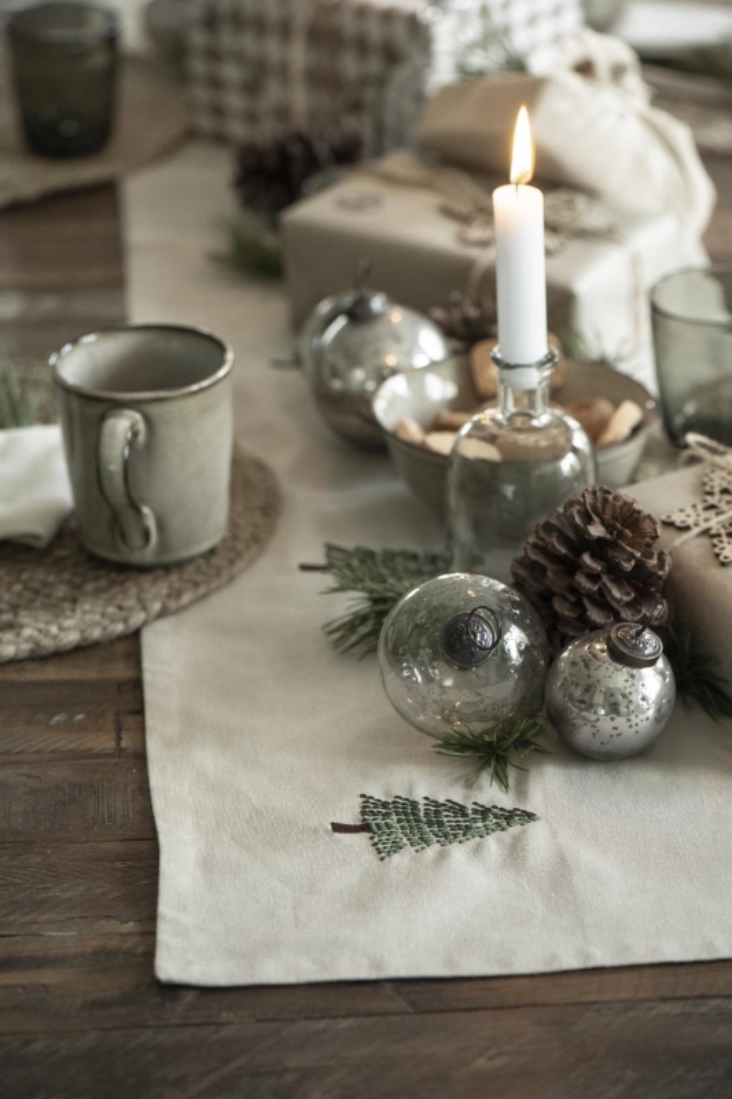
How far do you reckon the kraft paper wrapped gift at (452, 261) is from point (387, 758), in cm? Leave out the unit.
39.0

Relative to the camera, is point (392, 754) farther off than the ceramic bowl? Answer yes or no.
no

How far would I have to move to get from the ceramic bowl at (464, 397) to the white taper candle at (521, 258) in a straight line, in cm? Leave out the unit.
19.5

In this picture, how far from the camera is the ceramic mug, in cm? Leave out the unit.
92.8

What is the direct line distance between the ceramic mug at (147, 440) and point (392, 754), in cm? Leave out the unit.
18.6

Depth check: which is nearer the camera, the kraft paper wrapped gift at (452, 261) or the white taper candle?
white taper candle

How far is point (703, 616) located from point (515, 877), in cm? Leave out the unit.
14.6

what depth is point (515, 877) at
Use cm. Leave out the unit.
81.6

